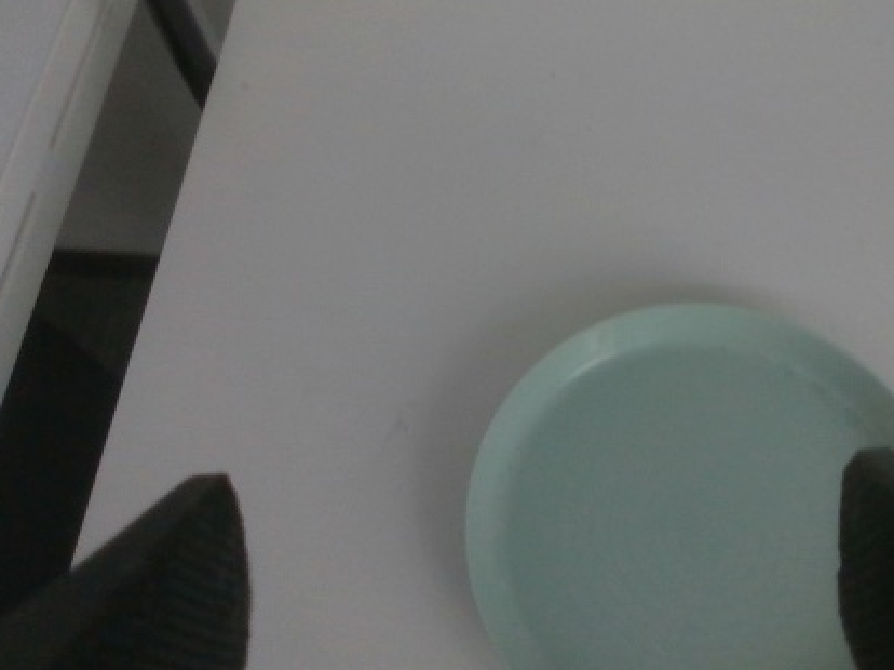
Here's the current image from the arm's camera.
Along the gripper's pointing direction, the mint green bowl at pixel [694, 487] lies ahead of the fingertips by 9 inches.
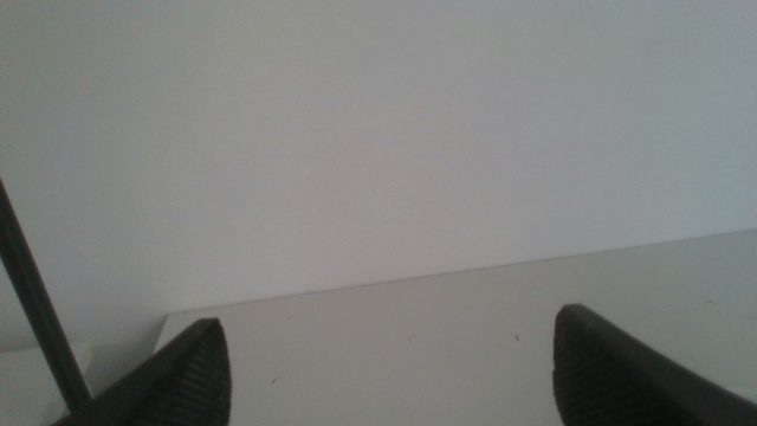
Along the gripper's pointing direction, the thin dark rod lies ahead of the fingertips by 10 inches.
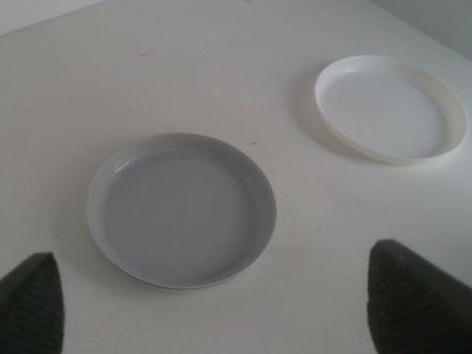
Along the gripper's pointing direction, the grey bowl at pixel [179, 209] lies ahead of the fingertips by 14 inches.
